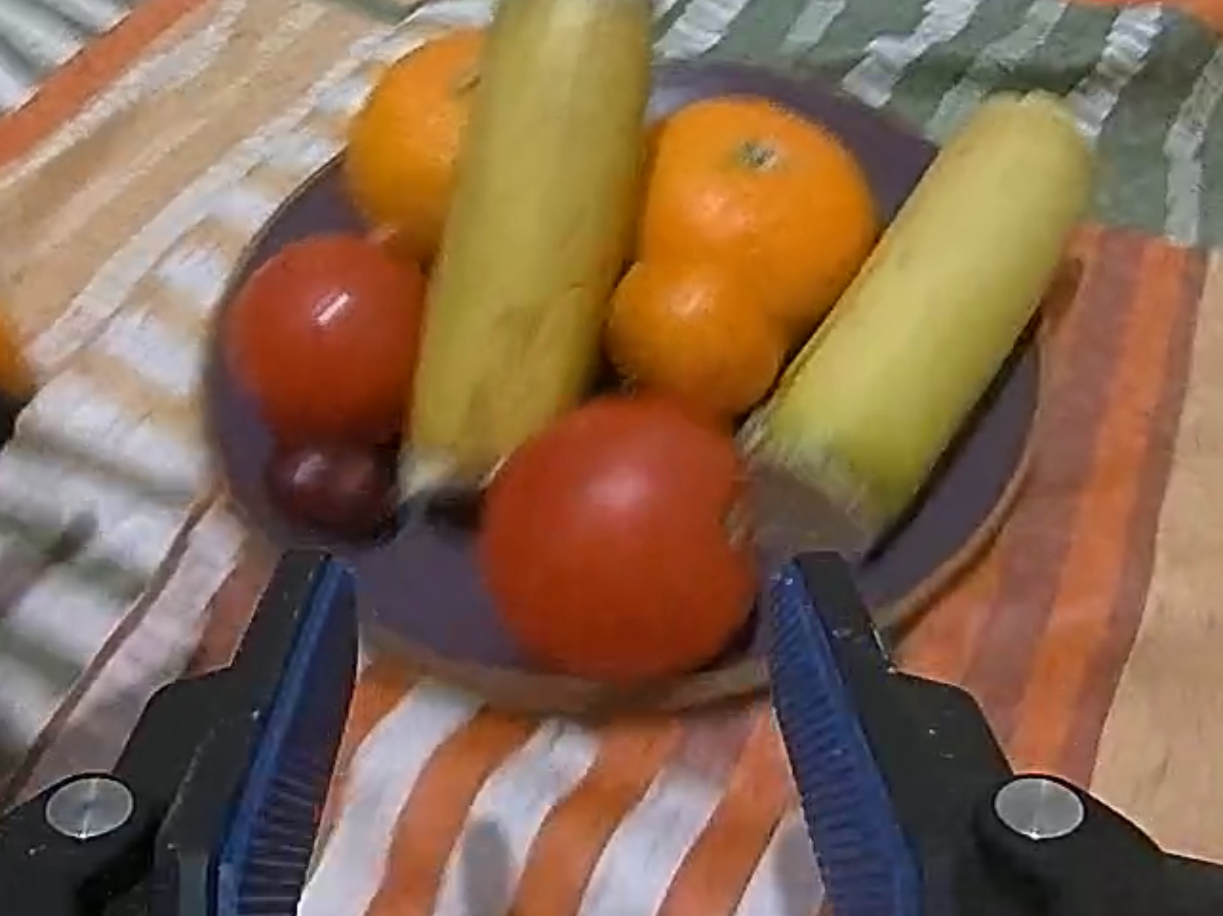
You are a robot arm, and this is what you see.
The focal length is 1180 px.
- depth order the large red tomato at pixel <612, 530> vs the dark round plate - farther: the dark round plate
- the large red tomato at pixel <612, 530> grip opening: 4.5 cm
